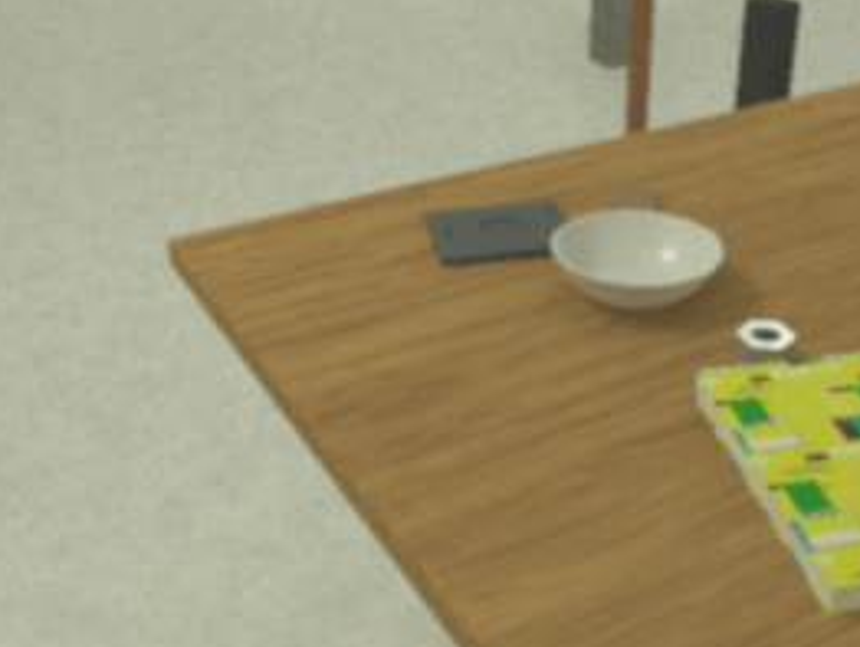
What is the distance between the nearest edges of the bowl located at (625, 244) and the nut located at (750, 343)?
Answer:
5.3cm
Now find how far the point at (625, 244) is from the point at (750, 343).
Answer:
19.3cm
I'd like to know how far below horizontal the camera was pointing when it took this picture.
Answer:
30°
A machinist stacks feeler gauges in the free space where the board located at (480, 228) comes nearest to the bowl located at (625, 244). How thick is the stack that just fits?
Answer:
2.4cm
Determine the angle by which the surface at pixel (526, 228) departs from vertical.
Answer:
87°
